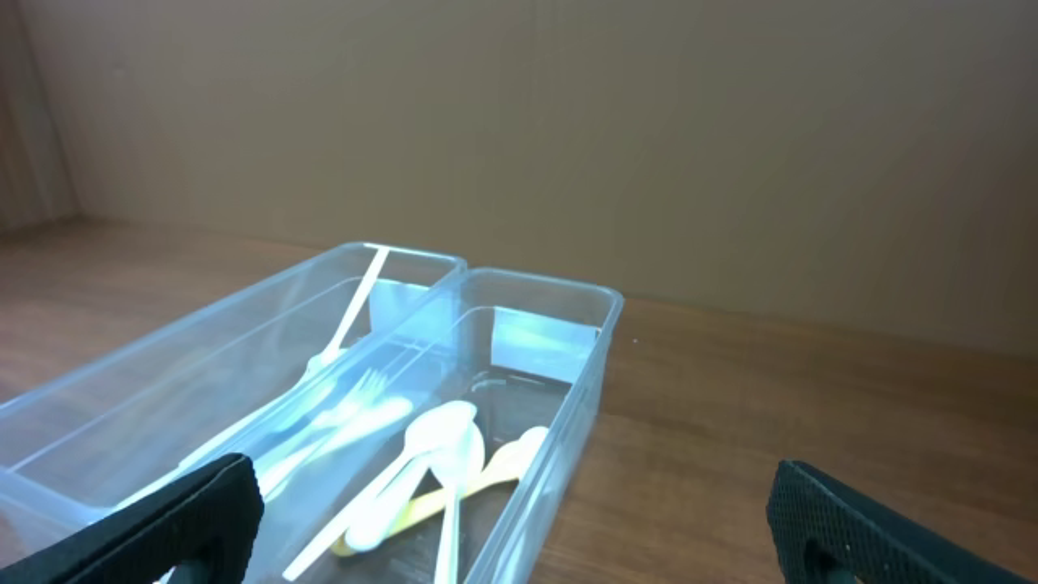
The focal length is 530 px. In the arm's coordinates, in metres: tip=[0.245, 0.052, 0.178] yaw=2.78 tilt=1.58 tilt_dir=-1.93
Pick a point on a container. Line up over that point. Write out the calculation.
Container: pixel (102, 432)
Going straight down, the gripper lands: below the picture
Error right in the picture ≈ -0.261 m
Error up in the picture ≈ 0.192 m
Picture right, in the arm's axes = (cos(yaw), sin(yaw)) = (cos(2.78), sin(2.78)) = (-0.935, 0.354)
Picture up, in the arm's axes = (-sin(yaw), cos(yaw)) = (-0.354, -0.935)
Move = error right * picture right + error up * picture up = -0.261 * (-0.935, 0.354) + 0.192 * (-0.354, -0.935) = (0.176, -0.272) m
New position = tip + move = (0.245, 0.052) + (0.176, -0.272) = (0.421, -0.220) m
Distance to move = sqrt(0.176^2 + (-0.272)^2) = 0.324 m
Lined up before the move (within 0.02 m)? 0.324 >= 0.02, so no
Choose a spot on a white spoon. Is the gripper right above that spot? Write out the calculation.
White spoon: pixel (438, 427)
Going straight down, the gripper lands: below the picture
Error right in the picture ≈ -0.051 m
Error up in the picture ≈ 0.229 m
Picture right, in the arm's axes = (cos(yaw), sin(yaw)) = (cos(2.78), sin(2.78)) = (-0.935, 0.354)
Picture up, in the arm's axes = (-sin(yaw), cos(yaw)) = (-0.354, -0.935)
Move = error right * picture right + error up * picture up = -0.051 * (-0.935, 0.354) + 0.229 * (-0.354, -0.935) = (-0.033, -0.232) m
New position = tip + move = (0.245, 0.052) + (-0.033, -0.232) = (0.212, -0.180) m
Distance to move = sqrt((-0.033)^2 + (-0.232)^2) = 0.234 m
Lined up (within 0.02 m)? 0.234 >= 0.02, so no
